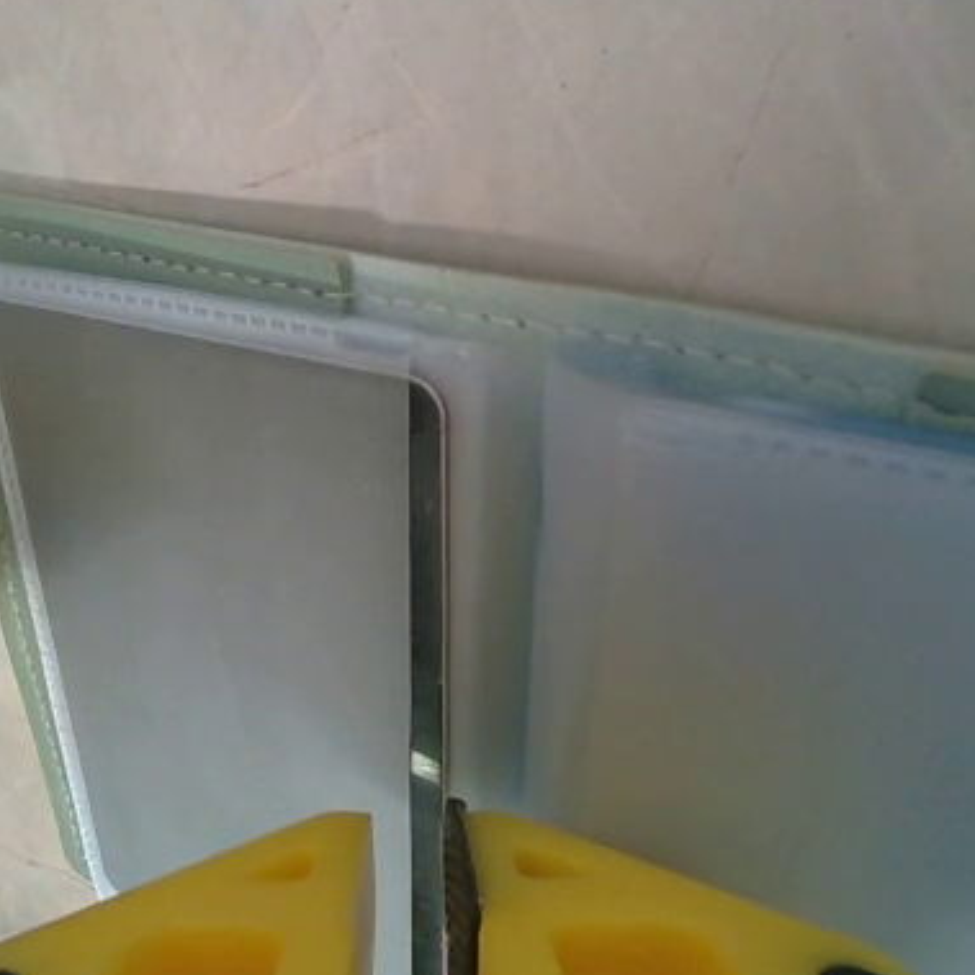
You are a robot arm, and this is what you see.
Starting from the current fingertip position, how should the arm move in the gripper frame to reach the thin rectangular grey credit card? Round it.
2 centimeters to the left, 3 centimeters up and 2 centimeters forward
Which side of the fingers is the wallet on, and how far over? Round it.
3 centimeters to the right
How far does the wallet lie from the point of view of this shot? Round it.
7 centimeters
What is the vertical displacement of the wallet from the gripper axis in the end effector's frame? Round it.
3 centimeters up
